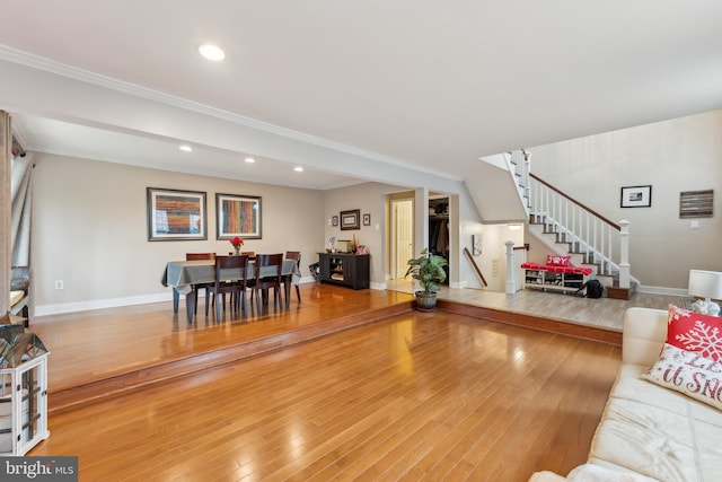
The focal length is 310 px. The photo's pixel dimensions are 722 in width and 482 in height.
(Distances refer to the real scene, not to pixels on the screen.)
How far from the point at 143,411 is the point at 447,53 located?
3299 mm

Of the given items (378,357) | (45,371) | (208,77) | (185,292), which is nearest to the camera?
(45,371)

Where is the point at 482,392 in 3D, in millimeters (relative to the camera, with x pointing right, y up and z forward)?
(975, -1216, 2457)

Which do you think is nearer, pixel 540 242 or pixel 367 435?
pixel 367 435

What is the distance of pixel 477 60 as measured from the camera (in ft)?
7.00

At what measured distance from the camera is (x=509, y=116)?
3129mm

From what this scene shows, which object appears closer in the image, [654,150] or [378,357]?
[378,357]

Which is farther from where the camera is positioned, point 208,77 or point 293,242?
point 293,242

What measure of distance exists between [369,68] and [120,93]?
2032 millimetres

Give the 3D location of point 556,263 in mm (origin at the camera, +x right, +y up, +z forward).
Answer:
(3616, -417, 5645)

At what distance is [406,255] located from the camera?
7344 millimetres

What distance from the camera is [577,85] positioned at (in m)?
2.50

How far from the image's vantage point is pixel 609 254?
5.39 m

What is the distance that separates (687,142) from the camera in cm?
512

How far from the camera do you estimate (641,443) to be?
4.17 ft

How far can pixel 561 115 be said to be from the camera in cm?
312

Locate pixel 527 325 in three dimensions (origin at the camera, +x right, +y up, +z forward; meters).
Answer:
(2.29, -1.17, 4.21)

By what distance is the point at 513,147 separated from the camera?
4164 millimetres

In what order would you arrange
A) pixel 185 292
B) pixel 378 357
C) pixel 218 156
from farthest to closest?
pixel 218 156 → pixel 185 292 → pixel 378 357

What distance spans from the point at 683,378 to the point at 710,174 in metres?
5.39

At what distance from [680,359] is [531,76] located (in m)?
2.11

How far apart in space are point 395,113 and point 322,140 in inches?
43.7

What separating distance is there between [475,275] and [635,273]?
280 cm
